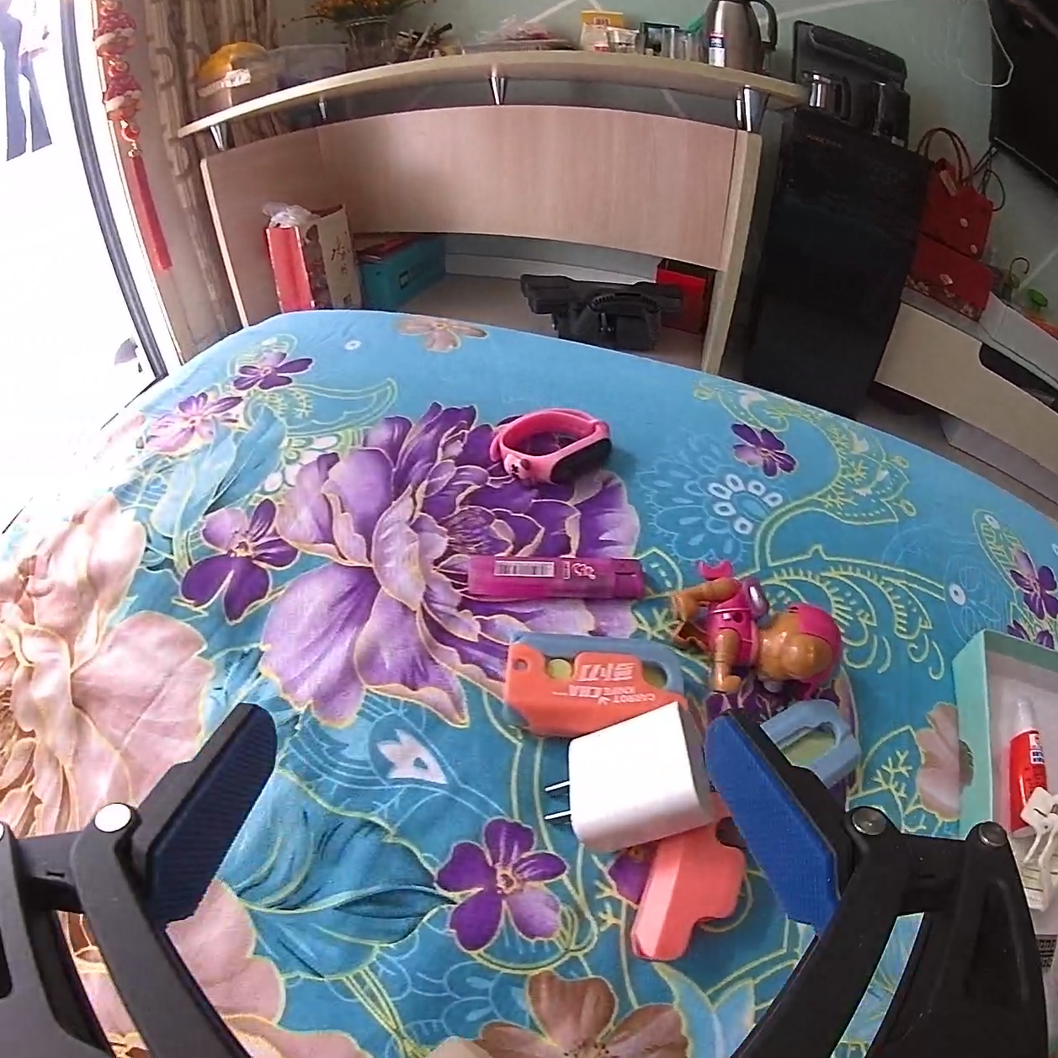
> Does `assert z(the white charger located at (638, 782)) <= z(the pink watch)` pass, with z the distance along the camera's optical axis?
yes
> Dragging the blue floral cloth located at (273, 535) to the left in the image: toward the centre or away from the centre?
away from the centre
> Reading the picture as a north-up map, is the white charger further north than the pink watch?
no
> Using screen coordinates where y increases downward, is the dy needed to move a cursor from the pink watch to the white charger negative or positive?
positive
